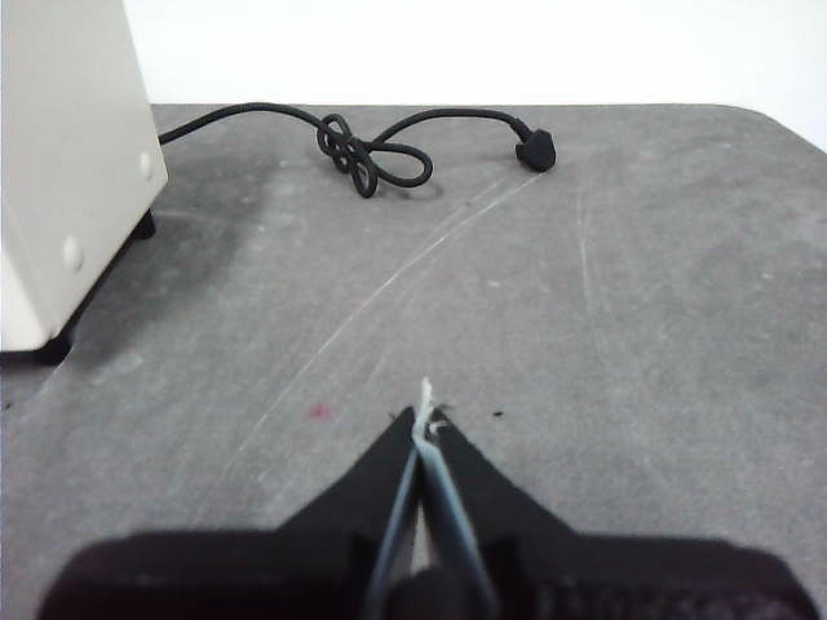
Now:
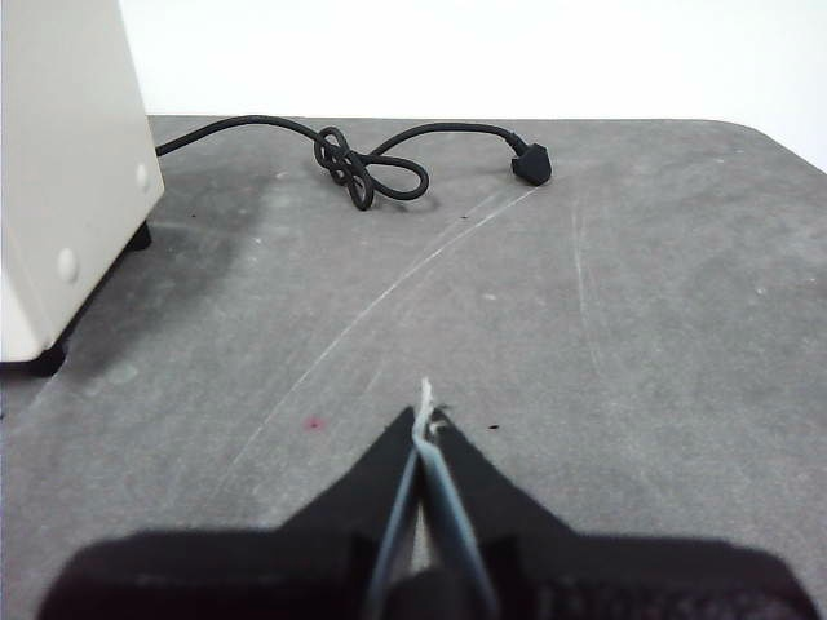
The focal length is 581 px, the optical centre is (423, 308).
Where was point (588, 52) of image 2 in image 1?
[593, 35]
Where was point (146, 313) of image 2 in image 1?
[151, 302]
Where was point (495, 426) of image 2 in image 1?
[499, 413]
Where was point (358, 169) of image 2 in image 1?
[362, 157]
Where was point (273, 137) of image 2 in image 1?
[276, 125]
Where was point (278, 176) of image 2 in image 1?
[281, 164]
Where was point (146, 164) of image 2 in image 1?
[149, 153]
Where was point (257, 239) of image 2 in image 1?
[261, 228]
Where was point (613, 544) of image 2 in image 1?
on the gripper
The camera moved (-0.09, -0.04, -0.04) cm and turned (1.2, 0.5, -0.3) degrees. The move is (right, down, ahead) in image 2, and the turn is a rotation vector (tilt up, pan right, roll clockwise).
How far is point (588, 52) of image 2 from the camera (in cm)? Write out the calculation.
Same point in image 1: (593, 35)
Lens distortion: small
Without the rotation = (593, 35) rotated by (-1.2, -0.5, 0.3) degrees = (587, 51)
Shift in x = 587 - 588 = -1 px, too small to triangulate
Depth ≈ 66.4 cm
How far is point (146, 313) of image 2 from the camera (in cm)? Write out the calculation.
Same point in image 1: (151, 302)
Lens distortion: small
Without the rotation = (151, 302) rotated by (-1.2, -0.5, 0.3) degrees = (145, 313)
Shift in x = 145 - 146 = -1 px, too small to triangulate
Depth ≈ 36.0 cm
